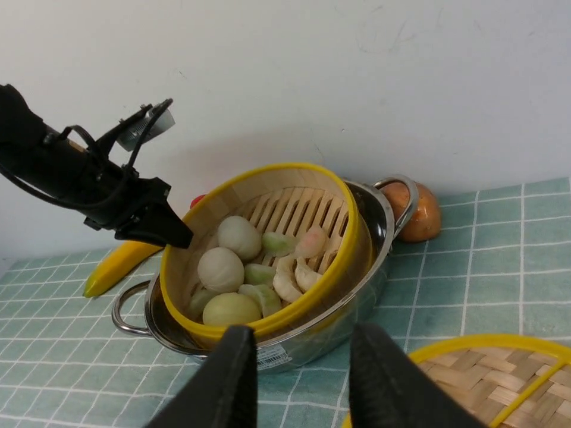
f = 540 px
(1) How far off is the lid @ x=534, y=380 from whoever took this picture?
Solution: 385 millimetres
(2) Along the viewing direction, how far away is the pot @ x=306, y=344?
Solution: 478 millimetres
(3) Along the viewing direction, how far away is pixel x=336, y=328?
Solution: 484 millimetres
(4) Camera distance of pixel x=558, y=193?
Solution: 577 millimetres
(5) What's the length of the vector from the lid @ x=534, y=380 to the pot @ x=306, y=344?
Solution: 184 millimetres
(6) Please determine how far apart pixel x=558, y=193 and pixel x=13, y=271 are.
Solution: 893 millimetres
